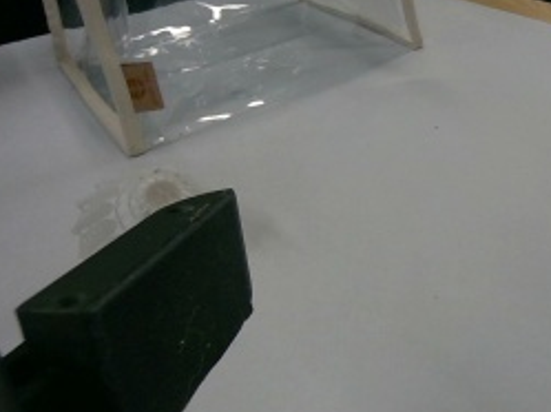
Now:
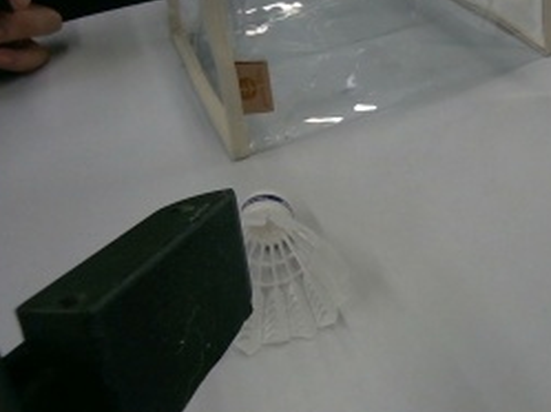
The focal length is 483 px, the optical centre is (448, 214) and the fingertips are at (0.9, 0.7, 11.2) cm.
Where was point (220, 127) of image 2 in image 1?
[114, 131]
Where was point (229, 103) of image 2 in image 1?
[119, 102]
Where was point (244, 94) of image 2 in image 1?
[133, 93]
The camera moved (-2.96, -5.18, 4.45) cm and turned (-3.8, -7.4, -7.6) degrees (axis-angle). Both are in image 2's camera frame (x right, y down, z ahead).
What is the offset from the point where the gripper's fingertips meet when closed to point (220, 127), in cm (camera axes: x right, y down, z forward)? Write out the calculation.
Same point in image 1: (114, 131)
Lens distortion: small
Without the rotation = (114, 131) rotated by (3.8, 7.4, 7.6) degrees = (209, 68)
Disparity in y = 68 - 127 = -59 px
Pixels from centre = 68 - 214 = -146 px
Depth = (focal length × move down - pixels from centre × move ahead) / disparity = (483 × (-5.18) - (-146) × 4.45) / (-59) = (-2501.94 - (-649.7)) / (-59) = -1852.24 / (-59) = 31.4 cm
Right of the camera = (x - centre x) × depth / focal length = (220 - 448) × 31.4 / 483 = -14.8 cm
Down from the camera = (y - centre y) × depth / focal length = (127 - 214) × 31.4 / 483 = -5.7 cm
From the fingertips = (right, down, depth) - fingertips = (-14.8, -5.7, 31.4) - (0.9, 0.7, 11.2) = (-15.7, -6.4, 20.2) cm
Between the fingers? no
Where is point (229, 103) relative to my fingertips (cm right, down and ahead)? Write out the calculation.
Same point in image 1: (119, 102)
Lens distortion: small
Without the rotation = (119, 102) rotated by (3.8, 7.4, 7.6) degrees = (216, 41)
Disparity in y = 41 - 103 = -62 px
Pixels from centre = 41 - 214 = -173 px
Depth = (focal length × move down - pixels from centre × move ahead) / disparity = (483 × (-5.18) - (-173) × 4.45) / (-62) = (-2501.94 - (-769.85)) / (-62) = -1732.09 / (-62) = 27.9 cm
Right of the camera ≈ -12.8 cm
Down from the camera ≈ -6.5 cm
From the fingertips = (right, down, depth) - fingertips = (-12.8, -6.5, 27.9) - (0.9, 0.7, 11.2) = (-13.7, -7.2, 16.7) cm
Between the fingers? no
